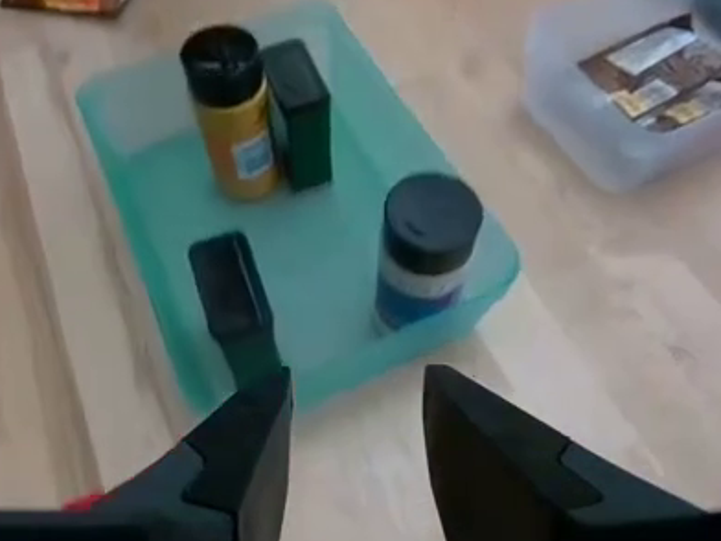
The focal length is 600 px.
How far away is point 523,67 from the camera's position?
1.571 feet

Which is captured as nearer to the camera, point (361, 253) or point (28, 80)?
point (361, 253)

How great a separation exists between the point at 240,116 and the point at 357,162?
0.364 ft

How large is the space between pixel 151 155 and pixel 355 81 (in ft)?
0.52

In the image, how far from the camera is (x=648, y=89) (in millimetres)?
439

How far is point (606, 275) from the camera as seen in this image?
1.277 ft

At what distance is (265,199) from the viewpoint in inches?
16.26

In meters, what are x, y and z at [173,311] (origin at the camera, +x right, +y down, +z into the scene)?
(-0.119, 0.026, 0.368)

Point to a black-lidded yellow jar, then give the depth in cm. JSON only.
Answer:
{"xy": [228, 116], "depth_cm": 34.1}

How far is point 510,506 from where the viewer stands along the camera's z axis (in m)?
0.07

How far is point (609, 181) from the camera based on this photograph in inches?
16.31

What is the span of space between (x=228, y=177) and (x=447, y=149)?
6.23 inches

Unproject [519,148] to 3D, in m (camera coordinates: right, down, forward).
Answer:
(0.112, -0.087, 0.440)

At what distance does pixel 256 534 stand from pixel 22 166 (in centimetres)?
44.5

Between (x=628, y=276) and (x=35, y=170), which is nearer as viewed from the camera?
(x=628, y=276)

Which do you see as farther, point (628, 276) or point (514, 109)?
point (514, 109)

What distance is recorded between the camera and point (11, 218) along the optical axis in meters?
0.40

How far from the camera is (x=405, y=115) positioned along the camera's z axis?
373 mm
